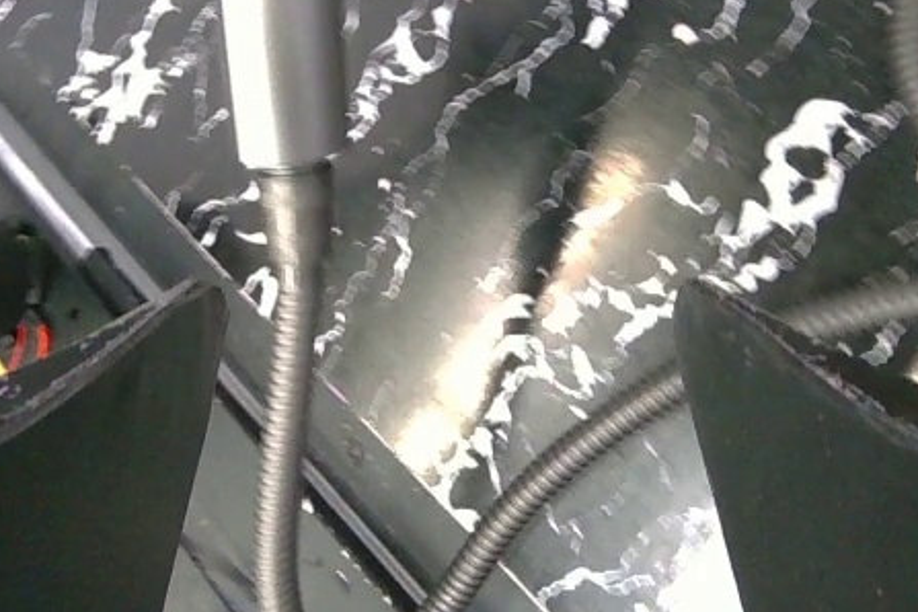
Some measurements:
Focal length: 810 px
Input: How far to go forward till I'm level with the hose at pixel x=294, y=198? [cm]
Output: about 5.6 cm
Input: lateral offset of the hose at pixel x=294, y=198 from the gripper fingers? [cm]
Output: 4.0 cm to the left
